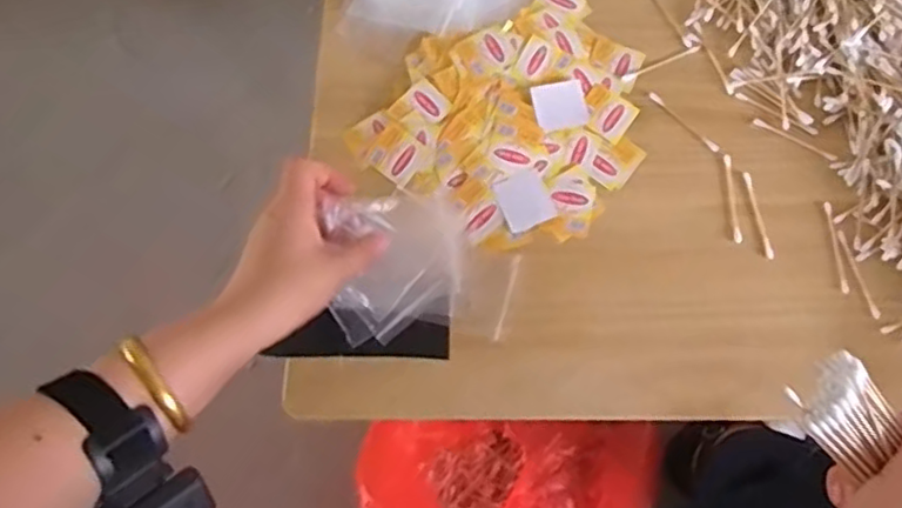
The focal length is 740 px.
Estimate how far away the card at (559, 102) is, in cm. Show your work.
Edges: (533, 111), (585, 100)
True size ~ 4.3 cm
Size in the image = sqrt((585 - 533)**2 + (111 - 100)**2) = 53 px
Distance from the camera = focal length * true size / size in the image = 740 * 4.3 / 53 = 60.0 cm
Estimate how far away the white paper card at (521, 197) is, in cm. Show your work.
Edges: (509, 174), (536, 227)
True size ~ 4.7 cm
Size in the image = sqrt((536 - 509)**2 + (227 - 174)**2) = 59 px
Distance from the camera = focal length * true size / size in the image = 740 * 4.7 / 59 = 58.9 cm
